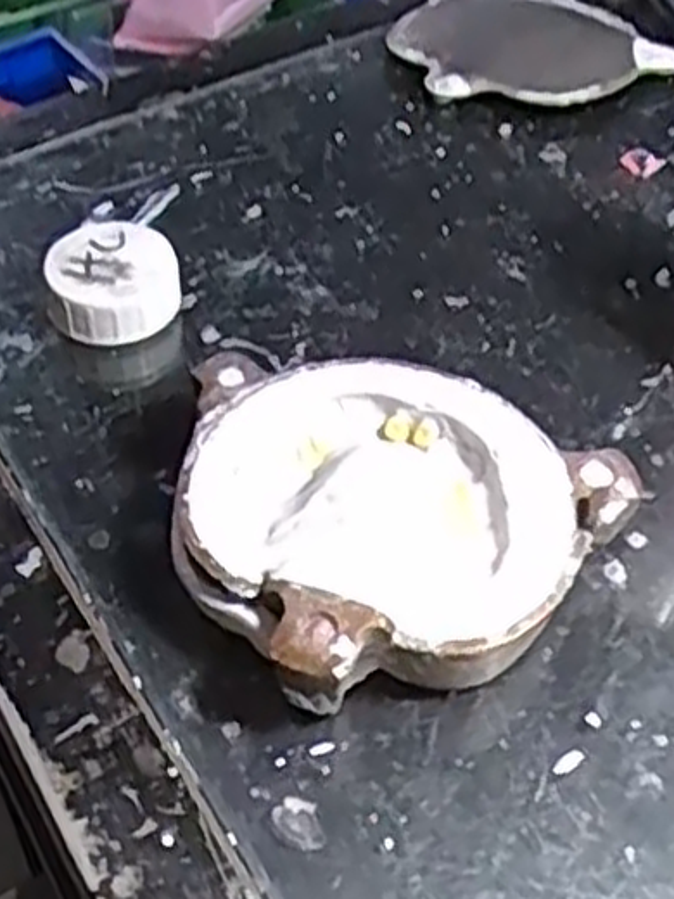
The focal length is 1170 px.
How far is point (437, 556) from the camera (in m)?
0.289
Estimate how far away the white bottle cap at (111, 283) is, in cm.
38.2
